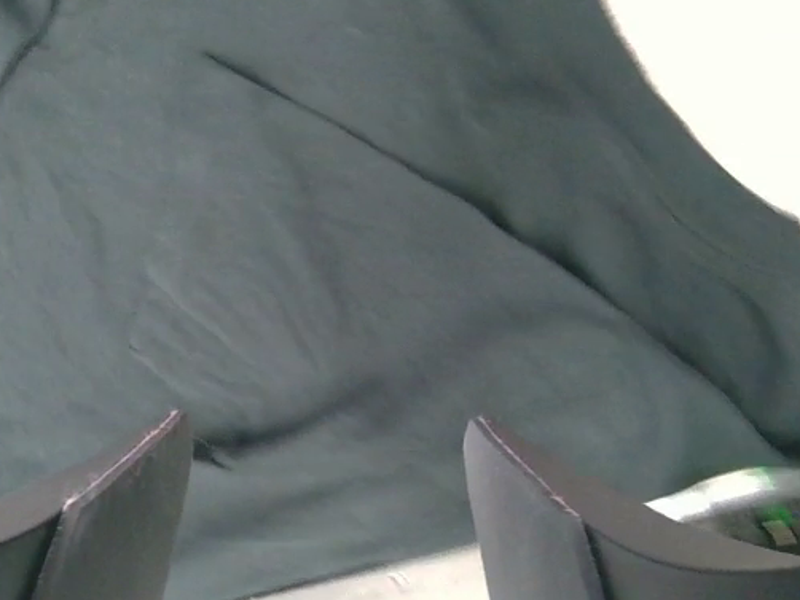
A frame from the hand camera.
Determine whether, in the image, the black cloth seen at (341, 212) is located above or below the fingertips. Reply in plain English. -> The black cloth seen at (341, 212) appears above the fingertips in the image.
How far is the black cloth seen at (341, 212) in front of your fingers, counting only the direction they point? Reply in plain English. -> 140 millimeters forward.
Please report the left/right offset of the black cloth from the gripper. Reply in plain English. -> 5 millimeters to the right, more or less.
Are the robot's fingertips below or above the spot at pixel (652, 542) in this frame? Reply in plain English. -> In the frame, the robot's fingertips are above the spot at pixel (652, 542).
